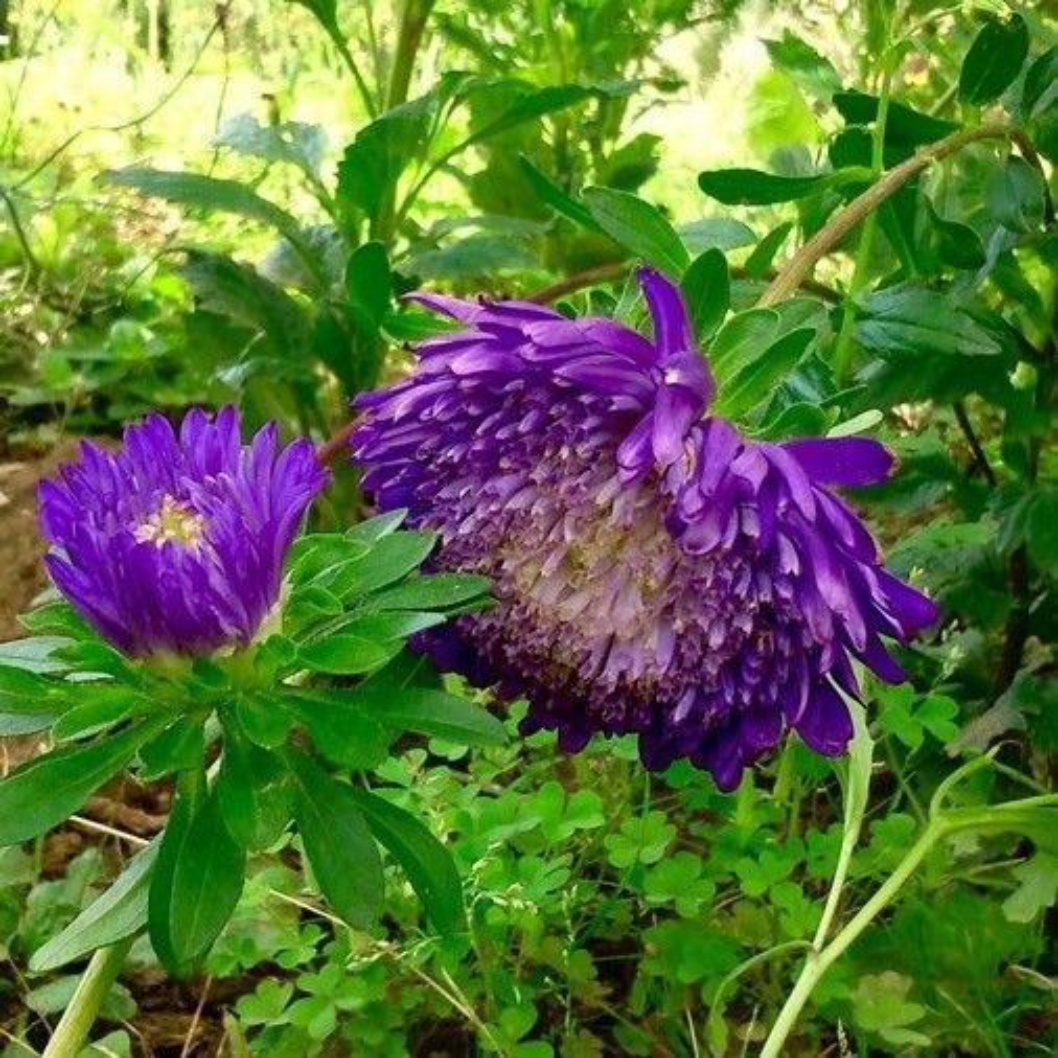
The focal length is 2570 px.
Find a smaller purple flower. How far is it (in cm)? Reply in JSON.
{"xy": [178, 532], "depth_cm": 38.0}
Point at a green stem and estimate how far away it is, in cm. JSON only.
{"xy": [864, 239], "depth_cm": 49.1}
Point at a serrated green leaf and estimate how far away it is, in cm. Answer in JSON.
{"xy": [193, 885], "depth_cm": 38.8}
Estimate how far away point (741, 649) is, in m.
0.389
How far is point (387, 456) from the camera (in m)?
0.416
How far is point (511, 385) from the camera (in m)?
0.390
